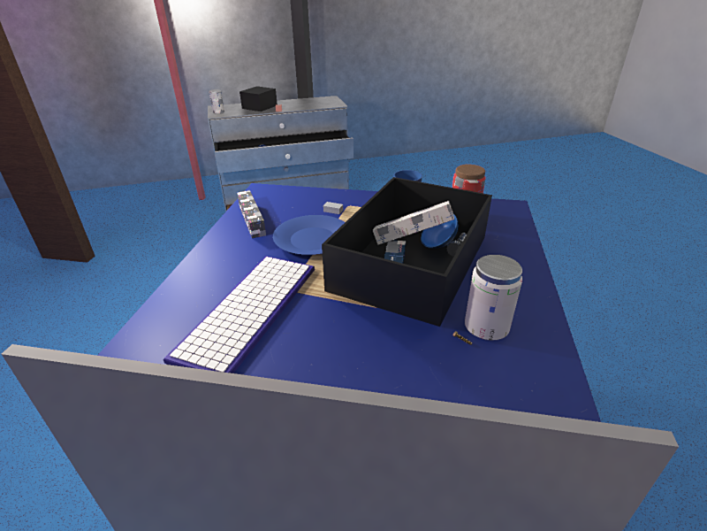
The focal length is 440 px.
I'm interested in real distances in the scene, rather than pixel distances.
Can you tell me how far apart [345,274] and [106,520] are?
1.111 meters

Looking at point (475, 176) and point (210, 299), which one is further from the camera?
point (475, 176)

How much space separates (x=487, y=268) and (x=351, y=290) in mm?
286

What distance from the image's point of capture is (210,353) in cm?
78.7

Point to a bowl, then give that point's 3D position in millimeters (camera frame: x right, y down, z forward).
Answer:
(440, 234), at (217, -76, 1101)

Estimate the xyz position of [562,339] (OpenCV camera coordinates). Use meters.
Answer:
(0.394, 0.139, 0.831)

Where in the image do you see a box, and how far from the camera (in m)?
[251, 214], 1.164 m

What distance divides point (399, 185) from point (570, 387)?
648 millimetres

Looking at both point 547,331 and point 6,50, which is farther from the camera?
point 6,50

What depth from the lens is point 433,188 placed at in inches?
44.49

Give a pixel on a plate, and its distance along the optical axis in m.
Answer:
(306, 234), 1.160 m

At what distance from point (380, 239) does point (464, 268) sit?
20.7cm

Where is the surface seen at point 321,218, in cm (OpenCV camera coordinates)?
(-8.8, -12.9, 120.7)

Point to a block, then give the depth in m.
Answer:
(333,208), 1.256 m

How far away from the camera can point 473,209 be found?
43.70 inches

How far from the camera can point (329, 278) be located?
3.064 feet

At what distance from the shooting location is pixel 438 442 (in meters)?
0.571

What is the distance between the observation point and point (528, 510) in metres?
0.621

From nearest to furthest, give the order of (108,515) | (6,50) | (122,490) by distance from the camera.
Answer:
(122,490) < (108,515) < (6,50)

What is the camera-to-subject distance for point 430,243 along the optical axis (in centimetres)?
109.4

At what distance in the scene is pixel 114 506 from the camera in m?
0.858
